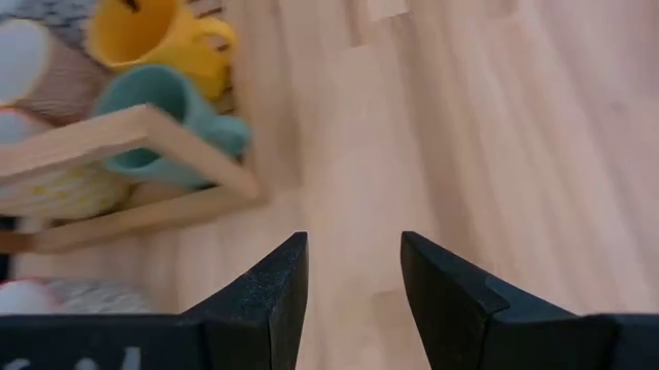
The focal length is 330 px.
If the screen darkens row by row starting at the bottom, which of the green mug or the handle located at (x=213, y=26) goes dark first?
The green mug
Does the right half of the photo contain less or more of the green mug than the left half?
Less
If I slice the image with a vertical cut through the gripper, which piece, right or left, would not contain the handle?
Right
